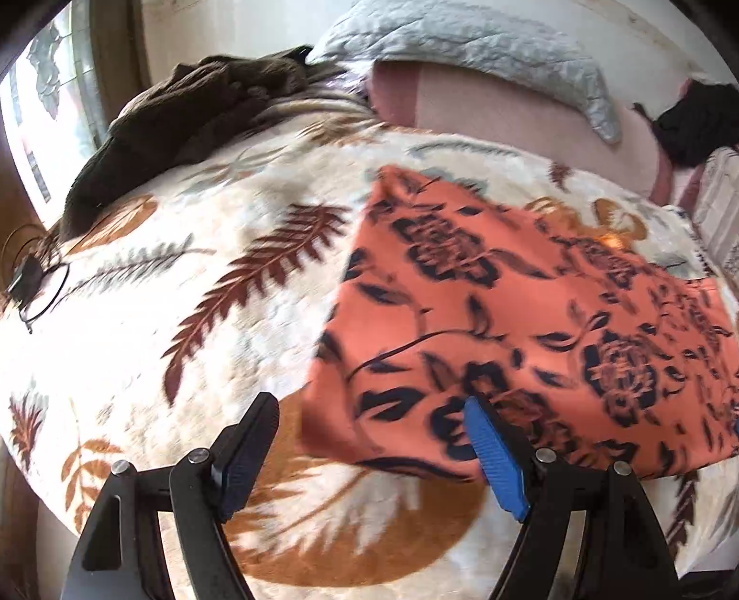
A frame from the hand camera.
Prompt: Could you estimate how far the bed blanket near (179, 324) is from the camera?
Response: I'd estimate 6.7 inches.

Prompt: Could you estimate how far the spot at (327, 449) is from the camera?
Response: I'd estimate 4.4 inches.

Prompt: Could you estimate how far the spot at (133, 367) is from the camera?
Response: I'd estimate 5.8 inches.

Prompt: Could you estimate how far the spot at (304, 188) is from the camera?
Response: I'd estimate 11.5 inches.

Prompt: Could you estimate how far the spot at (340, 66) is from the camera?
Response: I'd estimate 22.0 inches.

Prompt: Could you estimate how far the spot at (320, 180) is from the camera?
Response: I'd estimate 12.3 inches.

